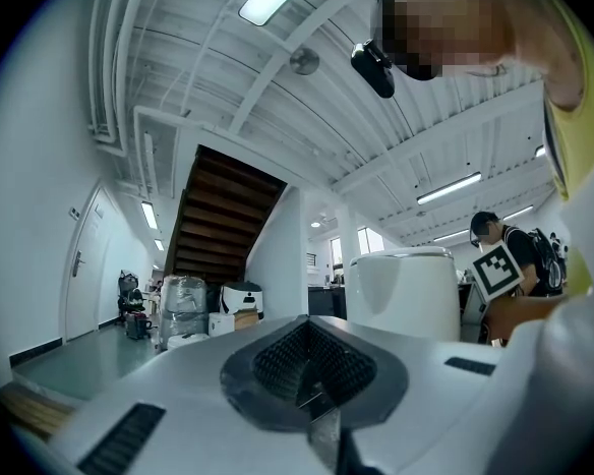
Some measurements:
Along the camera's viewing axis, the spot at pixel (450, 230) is 3.6 meters out.
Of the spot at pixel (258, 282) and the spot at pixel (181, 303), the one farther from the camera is the spot at pixel (258, 282).
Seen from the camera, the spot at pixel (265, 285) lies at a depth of 2.4 meters.
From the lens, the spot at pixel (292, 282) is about 1.9 meters away.
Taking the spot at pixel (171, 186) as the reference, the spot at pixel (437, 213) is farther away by 1.0 meters.
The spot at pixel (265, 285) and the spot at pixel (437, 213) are 4.4 meters apart.
